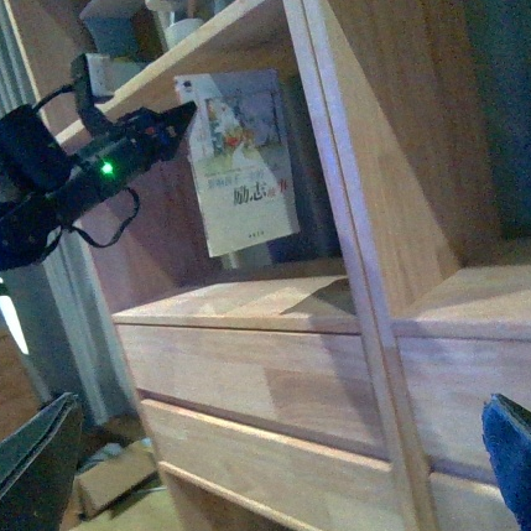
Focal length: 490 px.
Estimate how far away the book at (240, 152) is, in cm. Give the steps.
Actual span: about 19.7 cm
Edges: (225, 73), (258, 243)
Span in the image = sqrt((258 - 225)^2 + (243 - 73)^2) = 173 px
Depth = focal length * actual span / span in the image = 490 * 19.7 / 173 = 55.8 cm
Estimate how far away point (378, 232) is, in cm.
45.8
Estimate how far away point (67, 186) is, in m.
0.429
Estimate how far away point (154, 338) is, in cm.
83.7
